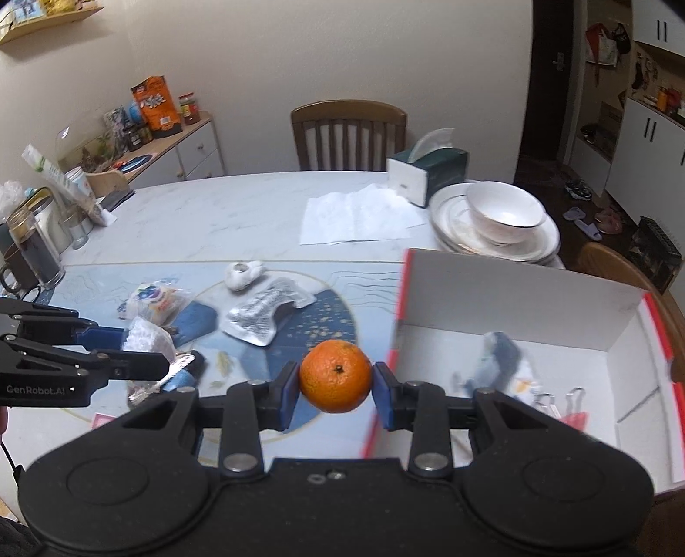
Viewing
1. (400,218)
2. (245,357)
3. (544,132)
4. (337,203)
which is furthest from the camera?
(544,132)

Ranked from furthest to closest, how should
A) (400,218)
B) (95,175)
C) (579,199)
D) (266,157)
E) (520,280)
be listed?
(579,199) → (266,157) → (95,175) → (400,218) → (520,280)

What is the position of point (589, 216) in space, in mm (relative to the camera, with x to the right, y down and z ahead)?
(1810, -477, 1843)

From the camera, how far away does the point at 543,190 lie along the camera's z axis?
2117 mm

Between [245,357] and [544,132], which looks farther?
[544,132]

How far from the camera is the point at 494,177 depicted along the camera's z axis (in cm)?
126.0

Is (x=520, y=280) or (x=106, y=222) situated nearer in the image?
(x=520, y=280)

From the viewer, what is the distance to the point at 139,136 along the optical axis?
1011 mm

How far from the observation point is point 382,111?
106.5 cm

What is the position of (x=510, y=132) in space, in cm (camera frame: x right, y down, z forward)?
(68.9, -60.5, 110.8)

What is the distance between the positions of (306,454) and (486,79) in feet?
4.291

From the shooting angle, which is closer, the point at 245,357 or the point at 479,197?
the point at 245,357

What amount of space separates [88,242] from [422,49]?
122.0 cm

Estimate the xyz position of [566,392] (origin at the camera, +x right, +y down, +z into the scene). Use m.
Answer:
(0.247, 0.121, 0.278)

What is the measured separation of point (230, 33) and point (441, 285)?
1.282m

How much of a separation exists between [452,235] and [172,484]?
1.410 ft

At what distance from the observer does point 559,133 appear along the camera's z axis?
7.638ft

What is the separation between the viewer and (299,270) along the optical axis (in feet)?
1.476

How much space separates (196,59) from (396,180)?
111.4cm

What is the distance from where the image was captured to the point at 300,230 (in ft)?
1.713

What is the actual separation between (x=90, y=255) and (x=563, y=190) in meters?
2.894

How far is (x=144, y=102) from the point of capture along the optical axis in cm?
96.3

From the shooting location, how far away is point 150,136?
1.048m
